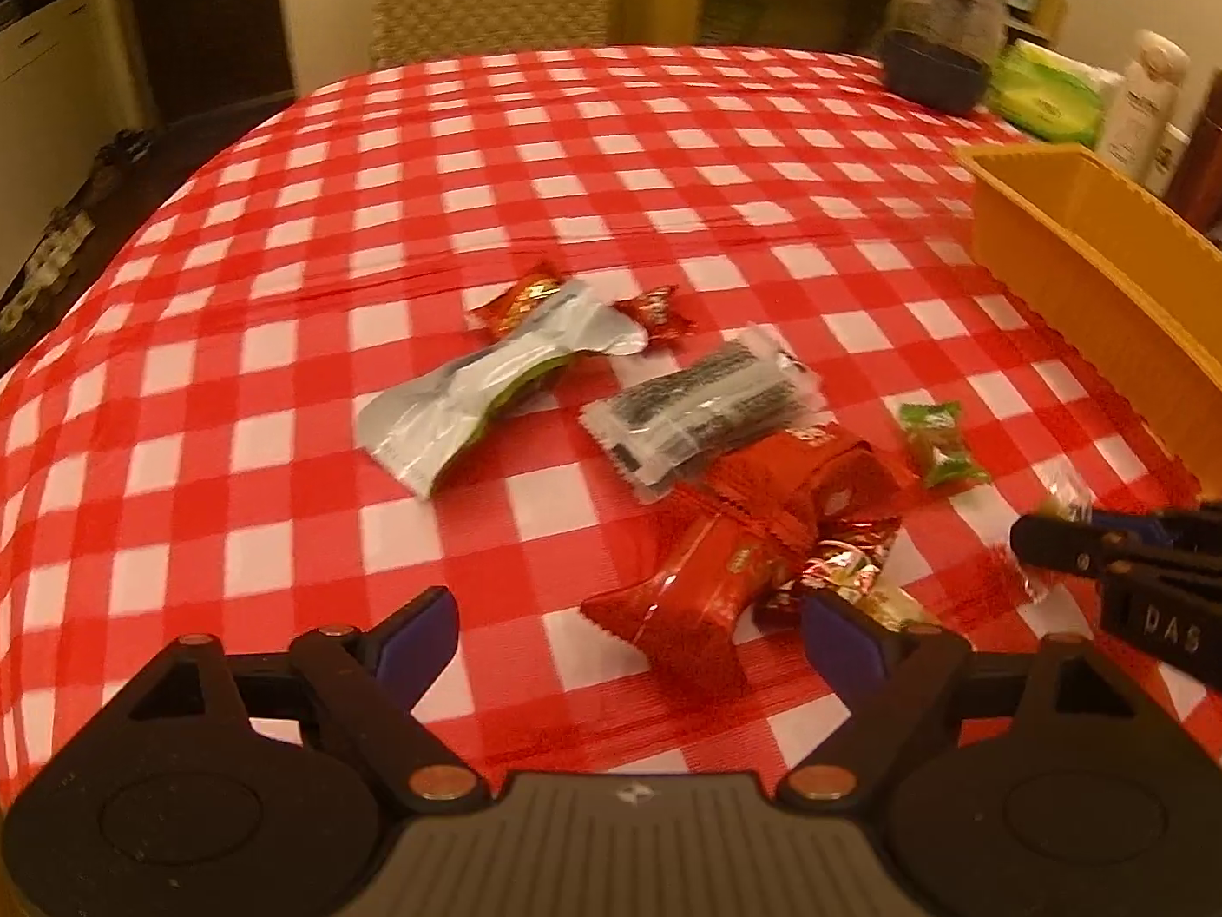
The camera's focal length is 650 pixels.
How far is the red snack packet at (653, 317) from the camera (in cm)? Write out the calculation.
True span ≈ 2.4 cm
Endpoints: (644, 293), (664, 343)
Span in pixels = √((664 - 644)² + (343 - 293)²) = 54 px
Depth = focal length × true span / span in pixels = 650 × 2.4 / 54 = 28.9 cm
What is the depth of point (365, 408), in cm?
22.7
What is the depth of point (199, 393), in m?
0.24
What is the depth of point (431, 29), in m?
0.93
